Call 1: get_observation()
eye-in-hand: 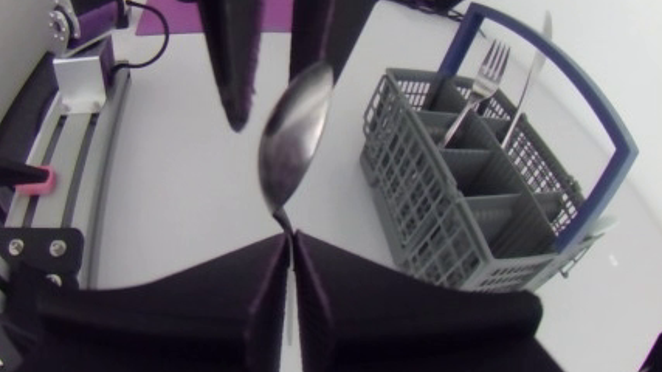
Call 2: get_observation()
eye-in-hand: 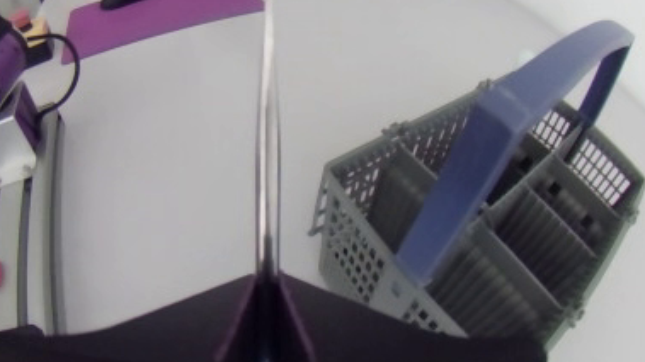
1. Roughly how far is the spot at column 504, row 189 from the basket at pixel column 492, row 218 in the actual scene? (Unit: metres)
About 0.087m
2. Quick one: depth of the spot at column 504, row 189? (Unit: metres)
About 0.288m
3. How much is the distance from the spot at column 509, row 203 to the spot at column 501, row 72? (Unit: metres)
About 0.376m
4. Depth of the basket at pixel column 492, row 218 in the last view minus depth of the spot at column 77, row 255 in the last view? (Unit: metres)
About -0.067m
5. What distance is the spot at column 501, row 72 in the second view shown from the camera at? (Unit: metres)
About 0.517m
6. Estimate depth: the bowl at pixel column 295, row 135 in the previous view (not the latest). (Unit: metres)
About 0.077m
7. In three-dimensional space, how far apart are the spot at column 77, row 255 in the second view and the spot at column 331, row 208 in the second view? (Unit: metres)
About 0.230m
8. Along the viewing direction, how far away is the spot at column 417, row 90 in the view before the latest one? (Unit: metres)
About 0.362m
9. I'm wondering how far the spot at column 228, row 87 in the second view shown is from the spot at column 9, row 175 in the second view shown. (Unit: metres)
About 0.269m
